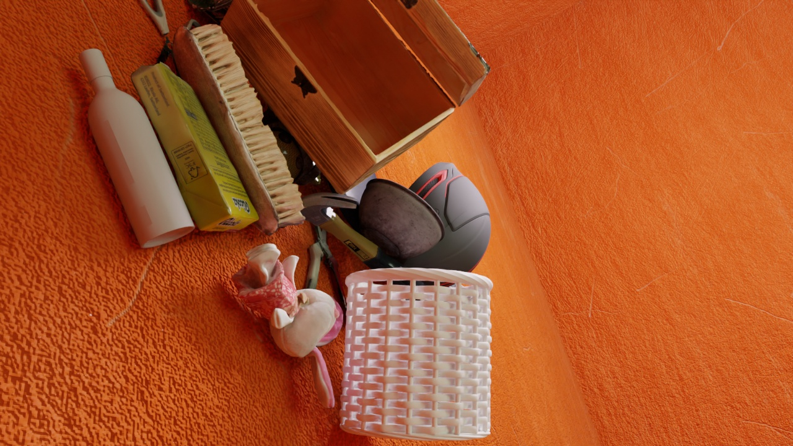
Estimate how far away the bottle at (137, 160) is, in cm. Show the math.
Opposite edges: (86, 49), (169, 241)
Real size across the line of sight ≈ 20.1 cm
Size in pixels = √((169 − 86)² + (241 − 49)²) = 209 px
Focal length ≈ 570 px
Depth = focal length × real size ÷ size in pixels = 570 × 20.1 ÷ 209 = 54.8 cm
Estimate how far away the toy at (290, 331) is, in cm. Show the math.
Opposite edges: (232, 276), (335, 403)
Real size across the line of sight ≈ 18.8 cm
Size in pixels = √((335 − 232)² + (403 − 276)²) = 164 px
Depth = focal length × real size ÷ size in pixels = 570 × 18.8 ÷ 164 = 65.3 cm
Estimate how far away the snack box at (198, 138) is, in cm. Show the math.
Opposite edges: (151, 65), (231, 229)
Real size across the line of sight ≈ 20.0 cm
Size in pixels = √((231 − 151)² + (229 − 65)²) = 182 px
Depth = focal length × real size ÷ size in pixels = 570 × 20.0 ÷ 182 = 62.6 cm
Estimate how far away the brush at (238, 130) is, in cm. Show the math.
Opposite edges: (190, 27), (289, 225)
Real size across the line of sight ≈ 27.2 cm
Size in pixels = √((289 − 190)² + (225 − 27)²) = 221 px
Depth = focal length × real size ÷ size in pixels = 570 × 27.2 ÷ 221 = 70.2 cm
